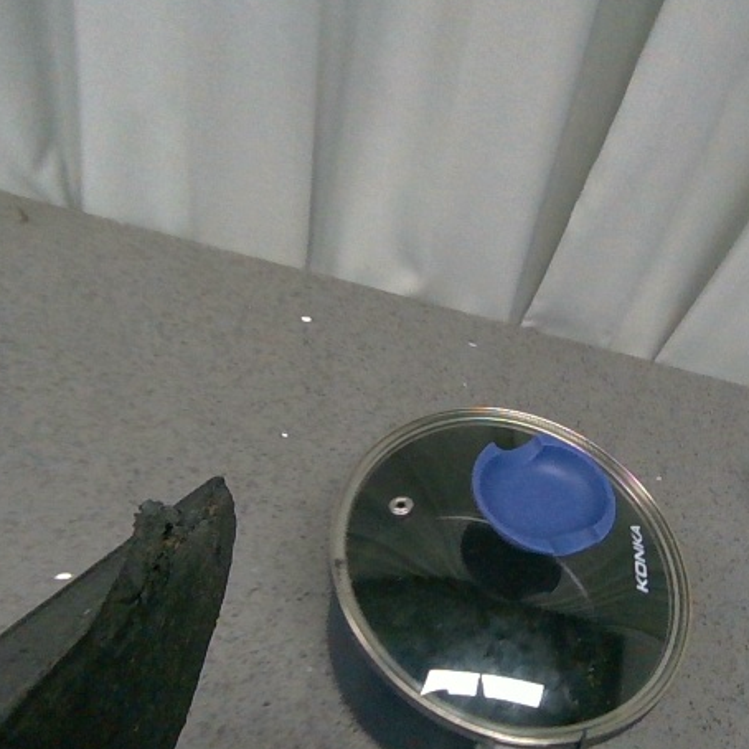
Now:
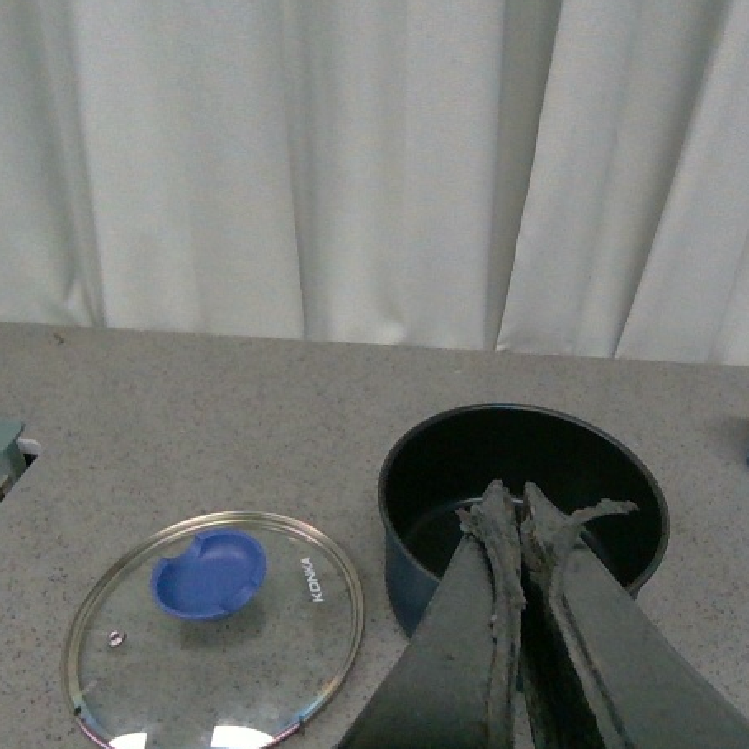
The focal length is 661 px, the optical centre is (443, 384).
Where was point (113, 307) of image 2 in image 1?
[91, 190]
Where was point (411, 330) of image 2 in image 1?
[429, 283]
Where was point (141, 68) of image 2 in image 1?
out of view
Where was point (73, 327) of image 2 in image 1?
[43, 204]
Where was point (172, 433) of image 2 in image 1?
[124, 361]
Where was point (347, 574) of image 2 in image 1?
[284, 593]
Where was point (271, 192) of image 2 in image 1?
[290, 89]
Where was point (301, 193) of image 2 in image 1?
[326, 98]
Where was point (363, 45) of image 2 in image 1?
out of view
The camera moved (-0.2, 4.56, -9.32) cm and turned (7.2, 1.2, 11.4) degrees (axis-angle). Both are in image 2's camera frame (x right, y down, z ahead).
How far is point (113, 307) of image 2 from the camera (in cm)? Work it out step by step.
Match in image 1: (91, 190)
Lens distortion: small
With the camera's turn undone = (91, 190) rotated by (-7.2, -1.2, -11.4) degrees = (58, 348)
Disparity in x = 58 - 113 = -55 px
Pixels from centre = 58 - 443 = -385 px
Depth = (focal length * move right - pixels from centre * move ahead) / disparity = (661 * (-0.2) - (-385) * (-9.32)) / (-55) = (-132.2 - 3588.2) / (-55) = -3720.4 / (-55) = 67.6 cm
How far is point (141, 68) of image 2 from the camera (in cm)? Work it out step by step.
Match in image 1: out of view, so can't triangulate
Depth by eye ≈ 53.7 cm
